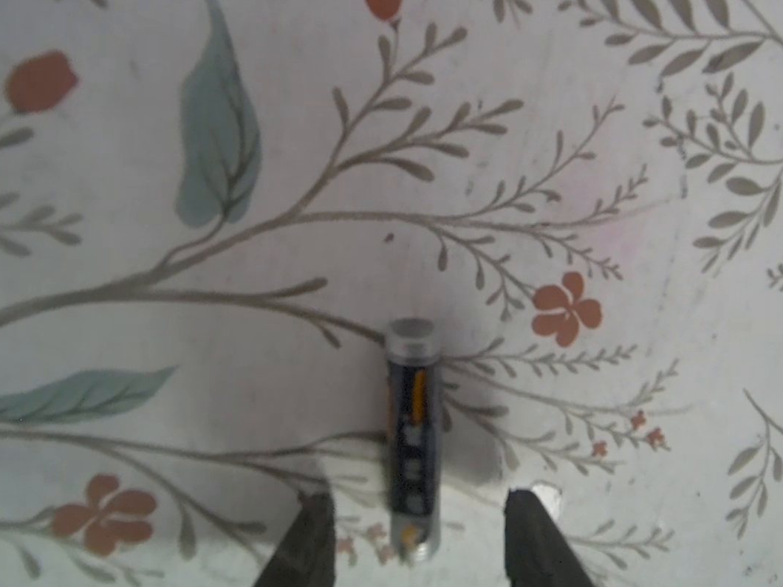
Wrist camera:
Q1. How long does the battery measure from end to end? No need to be exact.
A1. 2 in

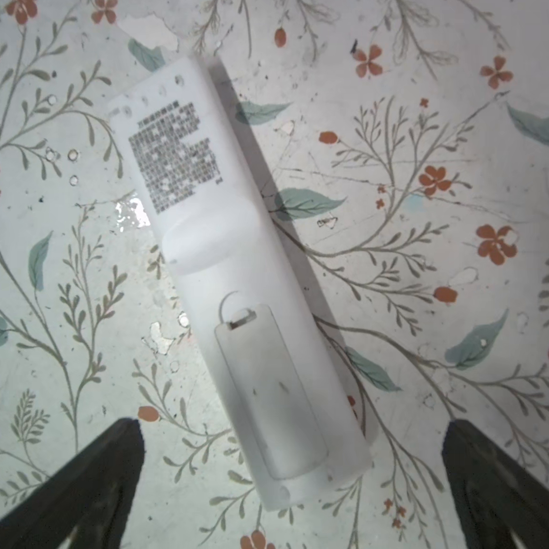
Q2. How long does the white remote control measure from end to end? No need to be exact.
A2. 7 in

